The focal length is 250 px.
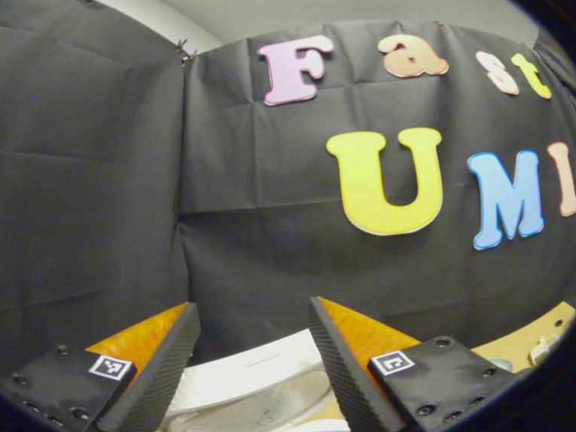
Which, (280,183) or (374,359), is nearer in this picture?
(374,359)

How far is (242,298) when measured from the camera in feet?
2.363

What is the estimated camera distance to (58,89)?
1.070 feet

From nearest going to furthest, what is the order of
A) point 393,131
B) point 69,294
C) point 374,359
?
1. point 374,359
2. point 69,294
3. point 393,131

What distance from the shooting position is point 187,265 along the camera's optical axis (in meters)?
0.774

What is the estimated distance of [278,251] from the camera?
70.4 centimetres

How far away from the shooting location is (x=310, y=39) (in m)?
0.713

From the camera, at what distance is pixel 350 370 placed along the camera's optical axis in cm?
7.6

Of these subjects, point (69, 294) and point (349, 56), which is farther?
point (349, 56)

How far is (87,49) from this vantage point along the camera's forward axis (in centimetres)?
37.2

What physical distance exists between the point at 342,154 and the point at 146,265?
2.297 feet

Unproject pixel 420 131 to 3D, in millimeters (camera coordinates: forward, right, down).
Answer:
(605, 412, -269)

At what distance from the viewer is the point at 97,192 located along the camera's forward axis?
49.3cm

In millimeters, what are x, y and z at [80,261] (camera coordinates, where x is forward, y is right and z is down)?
(428, -507, 147)

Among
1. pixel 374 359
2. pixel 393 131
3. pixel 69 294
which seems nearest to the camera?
pixel 374 359

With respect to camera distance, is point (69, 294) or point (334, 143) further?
point (334, 143)

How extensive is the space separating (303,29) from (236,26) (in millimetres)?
1897

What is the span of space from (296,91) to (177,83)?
1.773 feet

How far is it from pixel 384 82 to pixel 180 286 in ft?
3.443

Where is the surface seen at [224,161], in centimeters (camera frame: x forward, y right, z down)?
(77.9, -21.3, -21.2)

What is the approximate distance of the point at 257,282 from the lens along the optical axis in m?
0.713

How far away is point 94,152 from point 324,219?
688 millimetres

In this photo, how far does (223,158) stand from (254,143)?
12.5 centimetres
